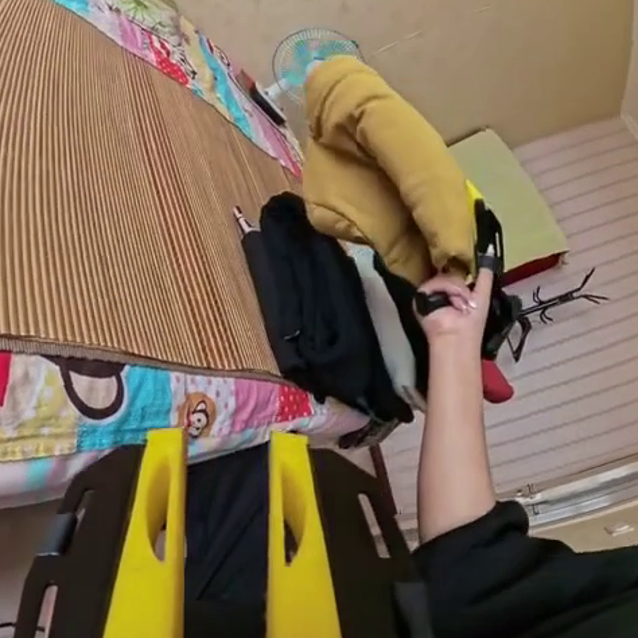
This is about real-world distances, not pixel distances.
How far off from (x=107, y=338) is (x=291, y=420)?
37.4 cm

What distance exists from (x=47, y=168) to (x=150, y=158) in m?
0.26

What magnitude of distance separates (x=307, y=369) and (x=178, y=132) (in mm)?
567

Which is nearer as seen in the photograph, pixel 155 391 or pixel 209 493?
pixel 155 391

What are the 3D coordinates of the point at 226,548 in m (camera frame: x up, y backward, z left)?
(-0.309, -0.442, 0.119)

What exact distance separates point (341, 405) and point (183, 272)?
19.35 inches

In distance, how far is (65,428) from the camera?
0.845 ft

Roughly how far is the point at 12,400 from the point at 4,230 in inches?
6.39

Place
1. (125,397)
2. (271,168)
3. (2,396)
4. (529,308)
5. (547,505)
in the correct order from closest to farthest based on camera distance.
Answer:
(2,396) < (125,397) < (271,168) < (547,505) < (529,308)

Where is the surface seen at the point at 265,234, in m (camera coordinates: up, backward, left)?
(0.164, -0.742, 0.096)

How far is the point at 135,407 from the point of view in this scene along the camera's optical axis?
1.074 feet

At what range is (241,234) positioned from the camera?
75.6cm

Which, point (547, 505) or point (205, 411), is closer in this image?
point (205, 411)

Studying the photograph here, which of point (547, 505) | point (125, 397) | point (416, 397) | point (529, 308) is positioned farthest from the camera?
point (529, 308)

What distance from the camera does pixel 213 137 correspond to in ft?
3.02

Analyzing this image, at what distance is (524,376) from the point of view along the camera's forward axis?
8.096ft

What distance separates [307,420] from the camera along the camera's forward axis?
0.68 m

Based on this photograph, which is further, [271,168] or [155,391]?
[271,168]

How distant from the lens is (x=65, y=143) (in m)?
0.40

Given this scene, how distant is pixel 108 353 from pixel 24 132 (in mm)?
302

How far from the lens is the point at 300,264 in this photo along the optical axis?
27.62 inches

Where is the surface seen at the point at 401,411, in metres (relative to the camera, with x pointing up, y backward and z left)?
(-0.208, -0.890, -0.201)

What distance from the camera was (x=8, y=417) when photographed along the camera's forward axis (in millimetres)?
216
